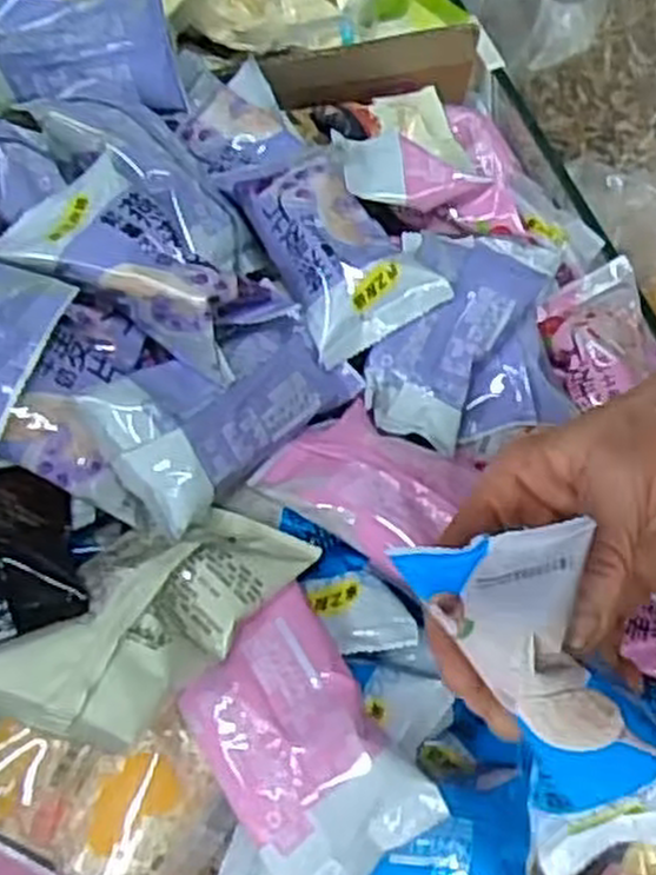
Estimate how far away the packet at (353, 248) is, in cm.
44.1
